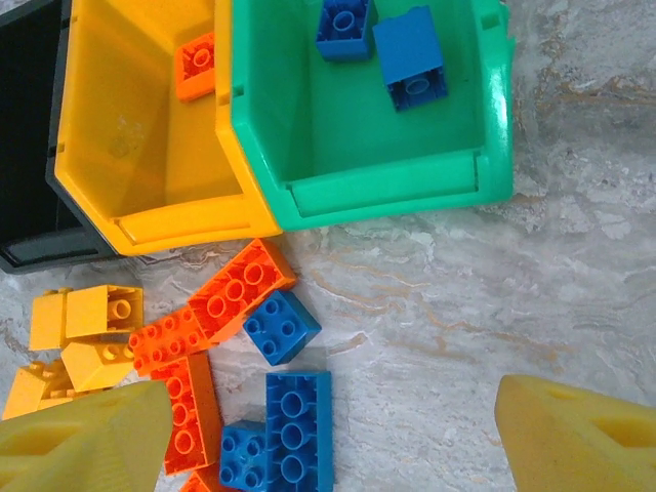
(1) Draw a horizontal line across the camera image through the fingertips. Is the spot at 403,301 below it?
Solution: No.
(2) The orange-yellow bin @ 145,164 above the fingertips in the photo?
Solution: Yes.
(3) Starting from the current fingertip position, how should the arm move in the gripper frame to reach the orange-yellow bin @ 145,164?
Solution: 131 mm to the left, then 4 mm up, then 211 mm forward.
